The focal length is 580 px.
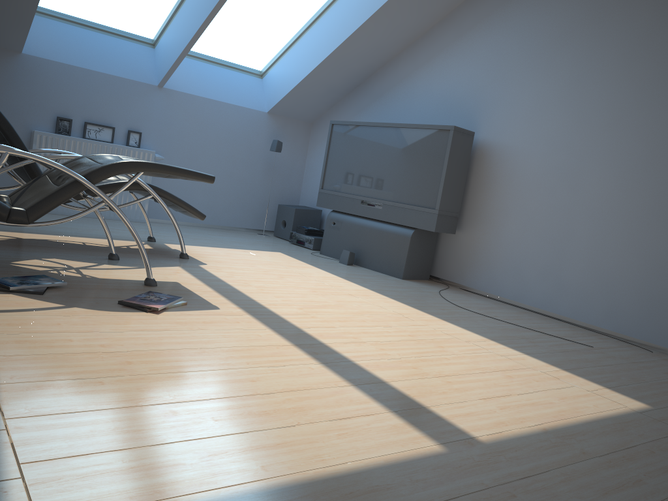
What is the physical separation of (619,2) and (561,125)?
974 mm

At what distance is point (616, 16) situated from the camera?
4.40 m

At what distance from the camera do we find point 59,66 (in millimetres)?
5736

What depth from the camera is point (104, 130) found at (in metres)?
6.06

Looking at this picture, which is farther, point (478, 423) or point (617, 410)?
point (617, 410)

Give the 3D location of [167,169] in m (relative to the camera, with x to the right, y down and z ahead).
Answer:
(-0.97, -0.47, 3.38)

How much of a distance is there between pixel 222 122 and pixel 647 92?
4489 mm

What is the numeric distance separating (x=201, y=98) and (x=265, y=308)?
13.5 feet

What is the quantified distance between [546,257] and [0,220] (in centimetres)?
388

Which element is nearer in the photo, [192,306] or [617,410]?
[617,410]

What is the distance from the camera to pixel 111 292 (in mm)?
3079

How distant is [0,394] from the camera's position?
1.68 m

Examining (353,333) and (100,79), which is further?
(100,79)

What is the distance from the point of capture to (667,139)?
4048 mm

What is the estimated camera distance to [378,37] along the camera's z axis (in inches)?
237

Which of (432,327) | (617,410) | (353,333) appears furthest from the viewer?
(432,327)

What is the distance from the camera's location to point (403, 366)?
8.61 feet

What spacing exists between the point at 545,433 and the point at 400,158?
3789 millimetres

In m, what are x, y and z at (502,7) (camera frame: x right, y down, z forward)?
(1.53, -2.21, 5.25)

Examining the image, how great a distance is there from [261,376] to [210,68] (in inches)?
216

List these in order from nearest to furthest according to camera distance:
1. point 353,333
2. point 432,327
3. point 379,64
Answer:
point 353,333, point 432,327, point 379,64

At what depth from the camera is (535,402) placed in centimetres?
243

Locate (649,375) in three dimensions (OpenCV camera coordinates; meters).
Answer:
(1.78, 0.70, 3.26)
